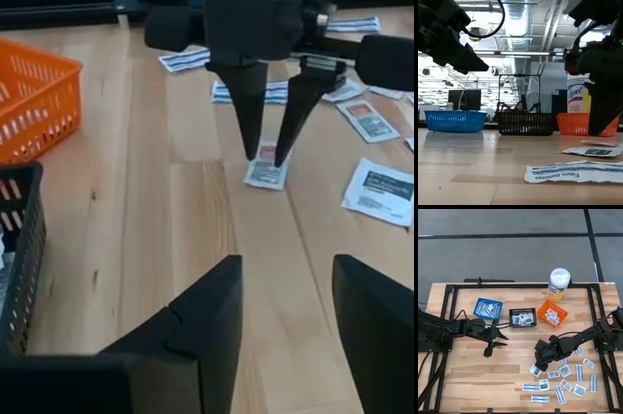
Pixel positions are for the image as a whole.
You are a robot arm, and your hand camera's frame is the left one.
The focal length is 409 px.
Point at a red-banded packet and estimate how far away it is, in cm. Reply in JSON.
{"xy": [267, 175], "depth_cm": 33.3}
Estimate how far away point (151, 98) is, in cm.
41.0
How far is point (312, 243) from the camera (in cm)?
28.4
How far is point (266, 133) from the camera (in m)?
0.371
